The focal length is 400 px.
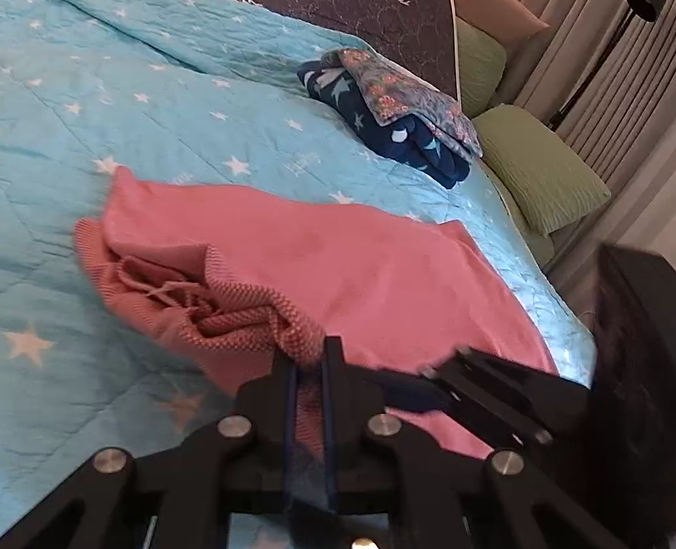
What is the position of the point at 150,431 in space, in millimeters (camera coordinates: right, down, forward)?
(-94, 82, 180)

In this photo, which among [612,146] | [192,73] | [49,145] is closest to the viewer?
[49,145]

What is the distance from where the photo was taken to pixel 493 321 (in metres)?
0.342

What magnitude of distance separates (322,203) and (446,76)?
36.61 inches

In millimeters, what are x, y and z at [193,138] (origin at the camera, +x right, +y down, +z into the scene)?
(-144, -137, 370)

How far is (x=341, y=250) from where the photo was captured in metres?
0.324

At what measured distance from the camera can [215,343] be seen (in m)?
0.139

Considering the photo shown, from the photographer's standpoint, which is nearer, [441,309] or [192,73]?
[441,309]

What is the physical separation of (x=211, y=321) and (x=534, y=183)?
1.082m

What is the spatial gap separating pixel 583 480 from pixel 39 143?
41.2cm

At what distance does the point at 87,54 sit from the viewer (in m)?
0.423

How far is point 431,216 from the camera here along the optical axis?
48.3cm

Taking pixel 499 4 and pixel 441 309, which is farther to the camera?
pixel 499 4

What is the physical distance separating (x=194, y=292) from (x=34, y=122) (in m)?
0.300

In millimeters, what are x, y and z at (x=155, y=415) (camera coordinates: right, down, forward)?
(-94, 76, 187)

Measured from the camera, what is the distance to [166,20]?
2.047 ft

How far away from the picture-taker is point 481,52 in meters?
1.173

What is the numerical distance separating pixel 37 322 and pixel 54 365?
0.030 metres

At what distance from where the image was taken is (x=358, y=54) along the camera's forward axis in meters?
0.581

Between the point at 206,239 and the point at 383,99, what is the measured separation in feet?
1.110

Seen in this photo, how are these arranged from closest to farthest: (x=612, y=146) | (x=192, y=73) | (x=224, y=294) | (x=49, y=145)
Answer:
1. (x=224, y=294)
2. (x=49, y=145)
3. (x=192, y=73)
4. (x=612, y=146)

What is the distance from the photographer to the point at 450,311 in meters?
0.329
